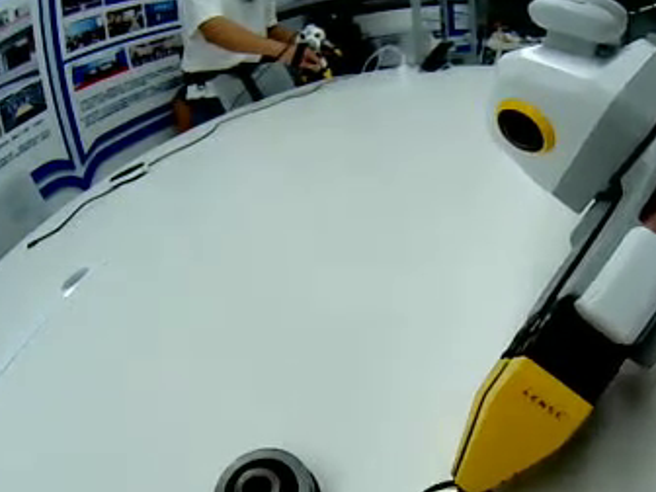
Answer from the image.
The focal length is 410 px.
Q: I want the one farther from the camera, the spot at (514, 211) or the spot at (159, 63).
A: the spot at (159, 63)
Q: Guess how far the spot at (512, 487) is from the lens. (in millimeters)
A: roughly 123 mm
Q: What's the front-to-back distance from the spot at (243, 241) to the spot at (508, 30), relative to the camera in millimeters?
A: roughly 4312 mm
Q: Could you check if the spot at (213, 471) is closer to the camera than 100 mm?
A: nope
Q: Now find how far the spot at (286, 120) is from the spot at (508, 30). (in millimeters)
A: roughly 5185 mm
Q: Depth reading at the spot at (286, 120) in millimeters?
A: roughly 910 mm
